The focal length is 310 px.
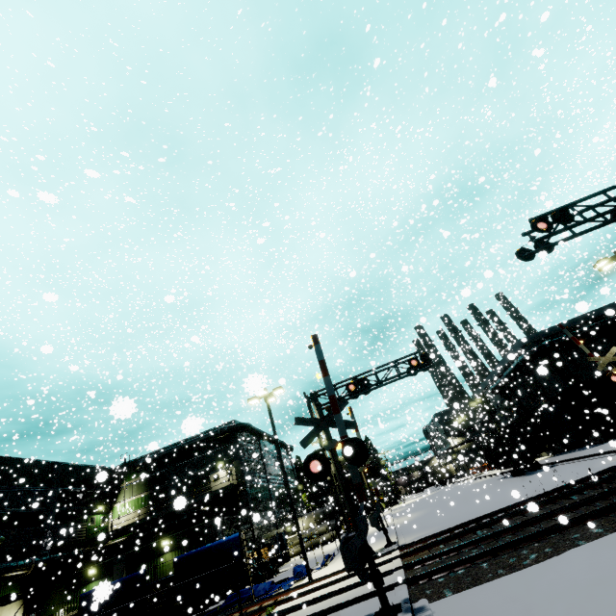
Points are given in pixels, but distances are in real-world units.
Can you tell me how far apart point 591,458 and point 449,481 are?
60.8m

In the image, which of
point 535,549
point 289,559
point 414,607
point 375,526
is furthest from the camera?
point 289,559

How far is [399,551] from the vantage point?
1420 centimetres

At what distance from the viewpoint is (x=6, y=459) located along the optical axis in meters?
27.2

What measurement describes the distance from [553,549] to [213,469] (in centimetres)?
3450

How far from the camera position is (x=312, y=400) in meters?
19.8

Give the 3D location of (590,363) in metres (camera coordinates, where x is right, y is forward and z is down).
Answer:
(27.85, 30.36, 5.46)

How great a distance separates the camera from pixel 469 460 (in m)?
73.5

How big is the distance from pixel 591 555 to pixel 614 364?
32821 millimetres

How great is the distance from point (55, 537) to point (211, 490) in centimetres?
1394

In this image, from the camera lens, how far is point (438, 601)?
7.61m

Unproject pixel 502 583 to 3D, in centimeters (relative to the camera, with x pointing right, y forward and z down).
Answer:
(455, 718, 643)

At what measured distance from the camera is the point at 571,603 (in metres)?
5.30

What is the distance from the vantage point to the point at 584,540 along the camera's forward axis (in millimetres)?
7773

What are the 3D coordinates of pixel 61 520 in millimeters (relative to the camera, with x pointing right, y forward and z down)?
(-23809, 29703, 20467)

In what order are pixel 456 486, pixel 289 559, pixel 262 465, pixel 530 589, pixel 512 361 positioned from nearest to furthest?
pixel 530 589 < pixel 289 559 < pixel 512 361 < pixel 262 465 < pixel 456 486

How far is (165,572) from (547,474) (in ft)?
101

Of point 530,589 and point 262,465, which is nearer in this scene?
point 530,589

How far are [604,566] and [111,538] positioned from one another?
43585 mm

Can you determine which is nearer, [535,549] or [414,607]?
[414,607]

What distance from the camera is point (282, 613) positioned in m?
10.6

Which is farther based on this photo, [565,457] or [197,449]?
[197,449]

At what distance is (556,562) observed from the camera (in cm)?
720
